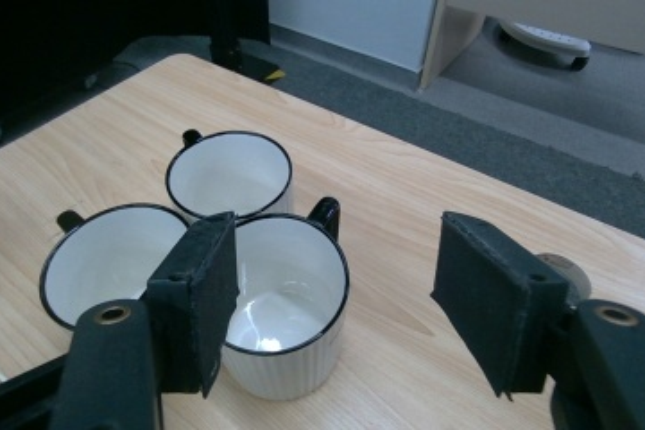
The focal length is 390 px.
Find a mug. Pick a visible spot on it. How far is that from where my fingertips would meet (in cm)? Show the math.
Where the fingertips would meet: at (335, 237), depth ~ 11.2 cm
Mug: at (282, 240), depth ~ 25.3 cm
Ahead = object depth - fingertip depth = 25.3 - 11.2 = 14.1 cm
Right of the fingertips ~ -2.4 cm
Down from the fingertips ~ 1.0 cm
Straight-line distance = sqrt(ahead**2 + right**2 + down**2) = sqrt(14.1**2 + (-2.4)**2 + 1.0**2) = 14.3 cm
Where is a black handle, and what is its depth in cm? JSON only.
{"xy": [326, 212], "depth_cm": 26.2}
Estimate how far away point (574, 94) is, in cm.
147.7
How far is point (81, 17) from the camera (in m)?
1.321
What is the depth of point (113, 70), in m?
1.584
